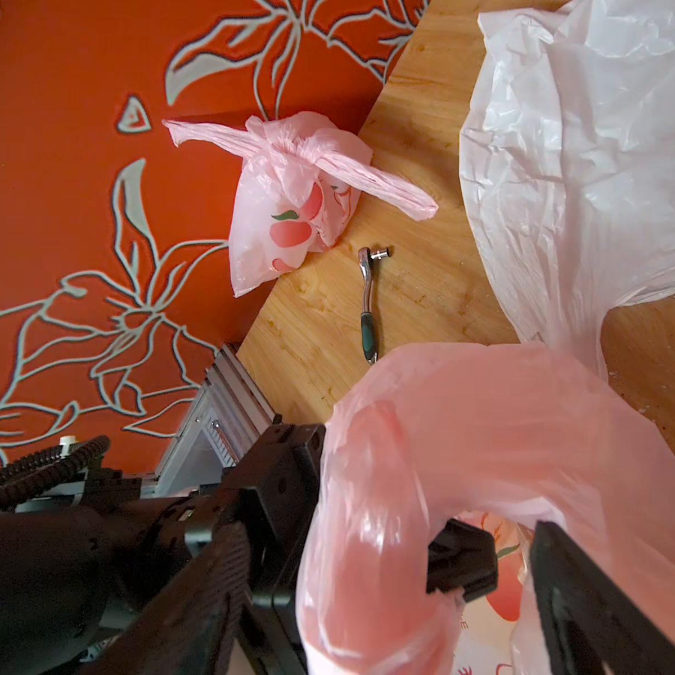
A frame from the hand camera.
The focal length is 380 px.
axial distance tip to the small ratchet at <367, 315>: 395 mm
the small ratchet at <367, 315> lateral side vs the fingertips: left
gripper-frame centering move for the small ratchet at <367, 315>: left by 36 mm; down by 121 mm
